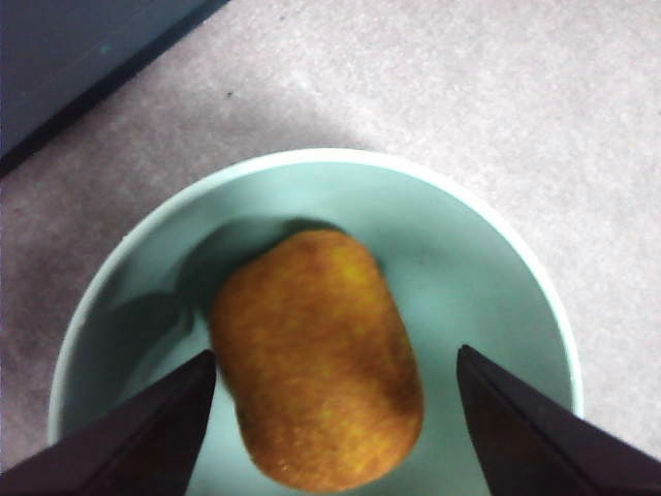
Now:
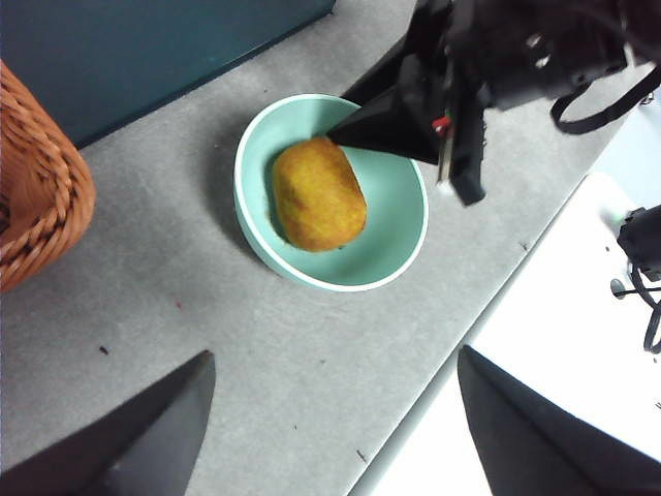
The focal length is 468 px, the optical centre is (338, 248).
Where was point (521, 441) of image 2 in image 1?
on the gripper
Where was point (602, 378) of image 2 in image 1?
out of view
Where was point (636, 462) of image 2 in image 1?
on the gripper
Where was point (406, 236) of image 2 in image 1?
hidden
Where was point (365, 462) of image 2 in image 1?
out of view
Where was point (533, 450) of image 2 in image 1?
on the gripper
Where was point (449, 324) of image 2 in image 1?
out of view
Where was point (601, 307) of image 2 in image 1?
out of view
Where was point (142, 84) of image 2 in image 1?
out of view
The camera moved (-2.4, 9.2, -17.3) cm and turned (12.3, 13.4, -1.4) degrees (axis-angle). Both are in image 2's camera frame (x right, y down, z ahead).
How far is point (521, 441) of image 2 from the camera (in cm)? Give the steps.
Match in image 1: it moves with the camera, so can't triangulate
Estimated depth ≈ 8.7 cm
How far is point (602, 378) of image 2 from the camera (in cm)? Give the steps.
Match in image 1: out of view, so can't triangulate
Estimated depth ≈ 38.9 cm
